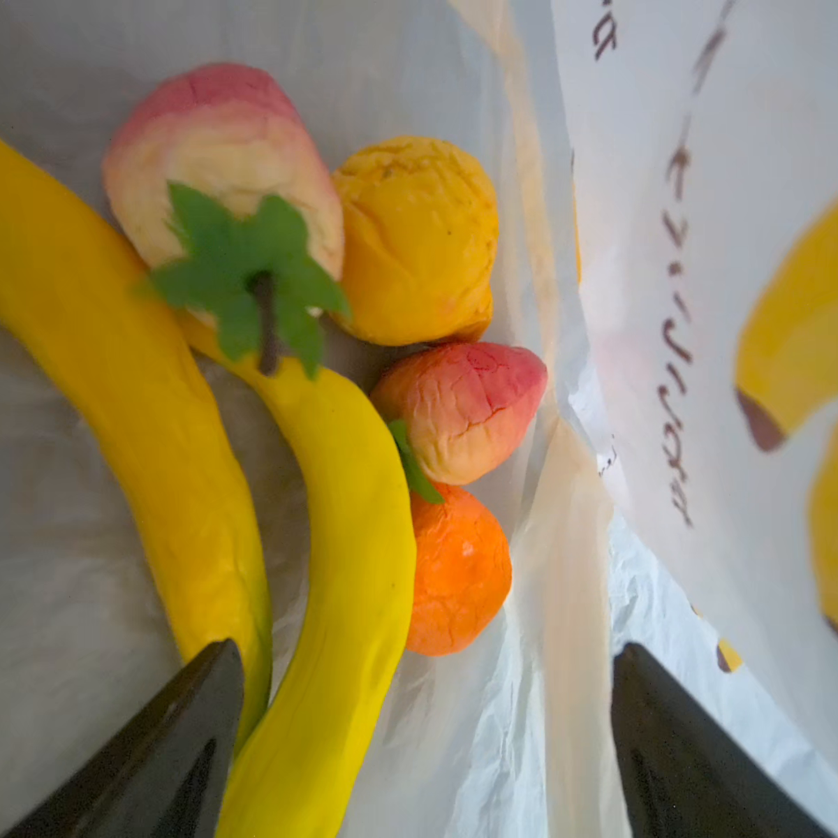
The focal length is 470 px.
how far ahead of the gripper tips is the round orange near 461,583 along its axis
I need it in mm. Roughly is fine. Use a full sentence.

The axial distance from the jaws to the round orange near 461,583 is 62 mm.

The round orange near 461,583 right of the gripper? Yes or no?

yes

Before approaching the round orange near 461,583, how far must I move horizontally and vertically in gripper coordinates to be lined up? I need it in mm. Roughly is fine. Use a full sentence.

The alignment correction needed for the round orange near 461,583 in the gripper's own frame is 17 mm to the right and 41 mm down.

